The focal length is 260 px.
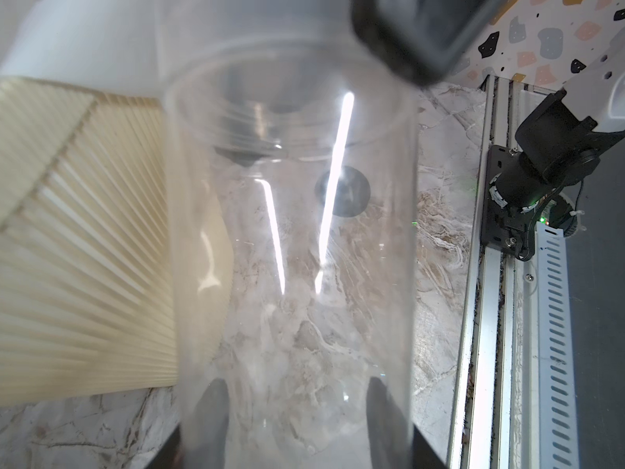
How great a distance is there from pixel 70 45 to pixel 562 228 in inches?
22.92

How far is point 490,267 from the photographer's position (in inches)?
15.62

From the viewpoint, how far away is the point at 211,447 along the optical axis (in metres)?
0.062

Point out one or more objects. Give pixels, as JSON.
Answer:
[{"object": "clear jar", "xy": [295, 243]}, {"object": "ribbed cream bin", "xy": [51, 264]}]

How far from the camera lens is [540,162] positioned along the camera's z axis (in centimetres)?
35.1

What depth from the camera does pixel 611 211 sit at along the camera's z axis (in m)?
0.457

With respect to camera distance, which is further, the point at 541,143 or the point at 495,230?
the point at 495,230

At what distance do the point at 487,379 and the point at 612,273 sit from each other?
259mm

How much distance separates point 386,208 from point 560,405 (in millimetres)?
293

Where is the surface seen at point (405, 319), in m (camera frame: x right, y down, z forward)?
(0.120, 0.105, 0.347)

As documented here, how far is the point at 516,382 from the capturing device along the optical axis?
323mm

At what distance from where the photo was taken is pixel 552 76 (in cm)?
58.2

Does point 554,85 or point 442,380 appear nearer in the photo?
point 442,380

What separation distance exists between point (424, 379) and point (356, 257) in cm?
15.8

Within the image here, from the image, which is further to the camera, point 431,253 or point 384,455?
point 431,253

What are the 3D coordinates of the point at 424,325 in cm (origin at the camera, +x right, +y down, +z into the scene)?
(14.6, 11.3, 34.9)

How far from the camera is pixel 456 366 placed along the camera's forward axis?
0.330m

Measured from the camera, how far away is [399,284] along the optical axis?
35.8cm
